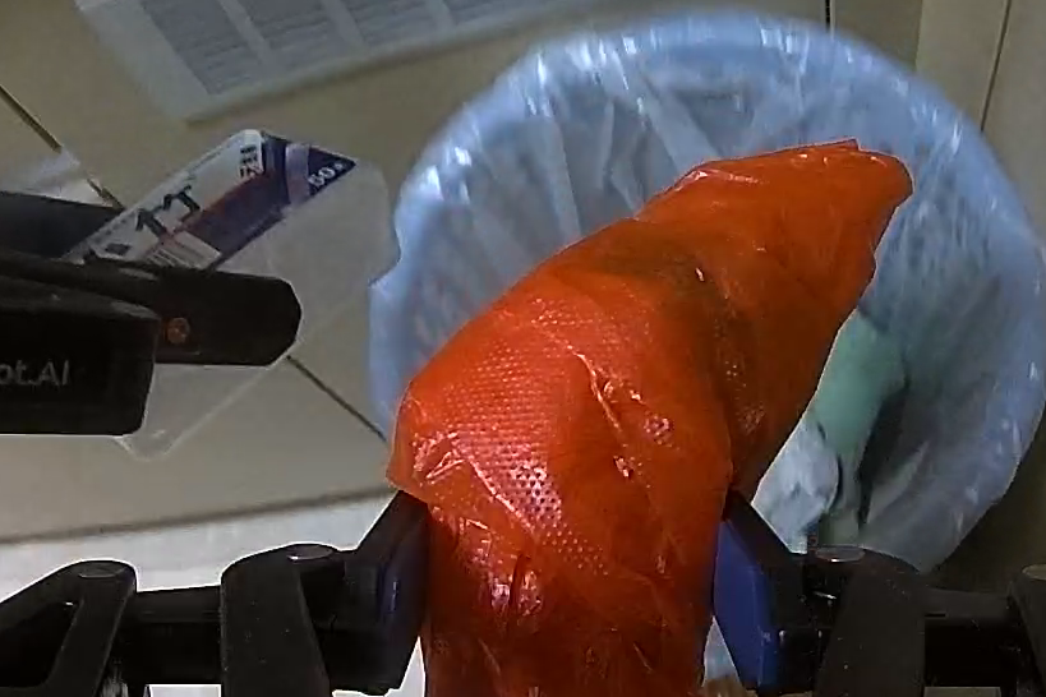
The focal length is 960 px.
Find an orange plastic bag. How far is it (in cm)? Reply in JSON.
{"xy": [575, 439], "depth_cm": 12.3}
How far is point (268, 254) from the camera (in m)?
0.20
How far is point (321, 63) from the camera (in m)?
0.38
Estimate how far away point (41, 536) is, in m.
1.03
